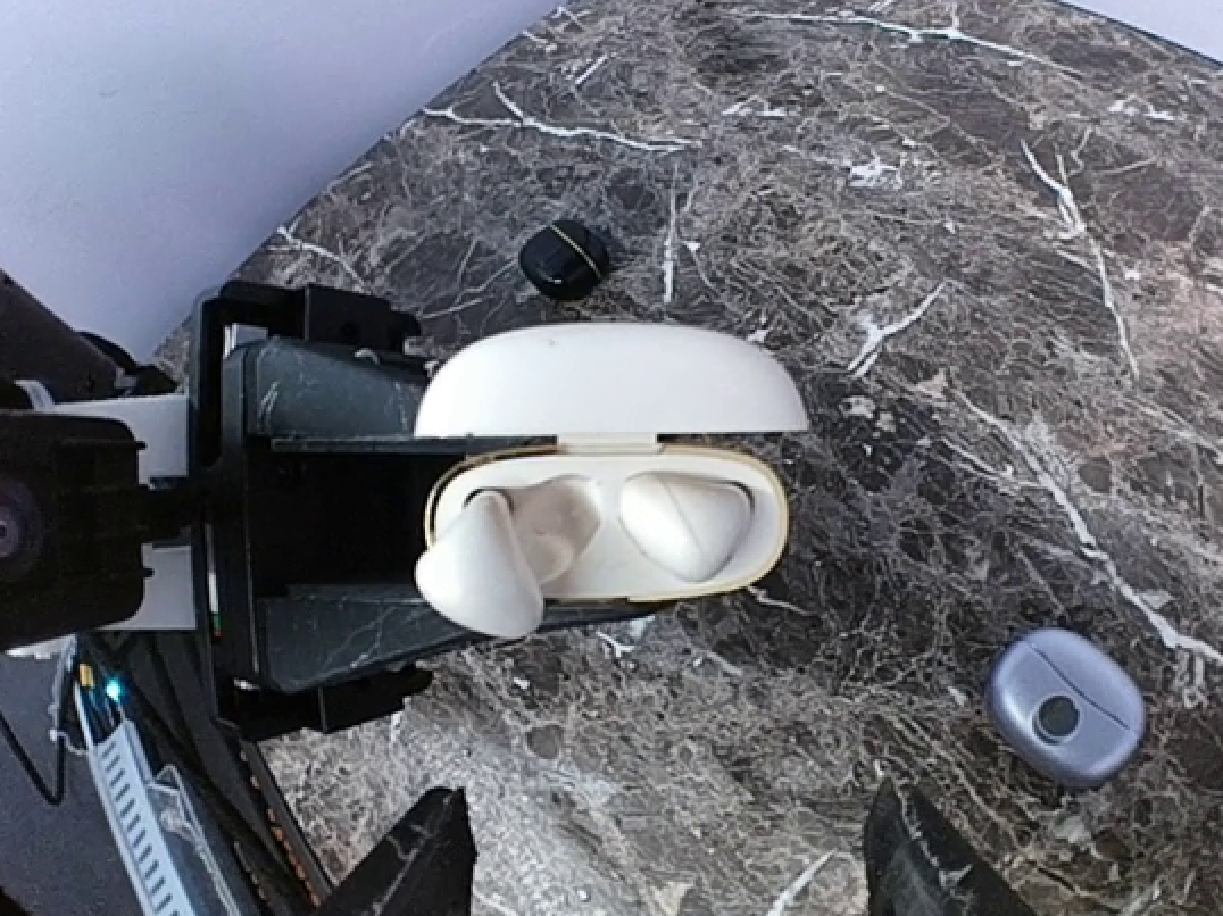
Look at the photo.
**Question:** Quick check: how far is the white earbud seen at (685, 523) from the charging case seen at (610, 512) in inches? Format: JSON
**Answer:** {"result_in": 0.5}

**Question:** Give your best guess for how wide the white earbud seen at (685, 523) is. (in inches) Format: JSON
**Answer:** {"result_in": 0.7}

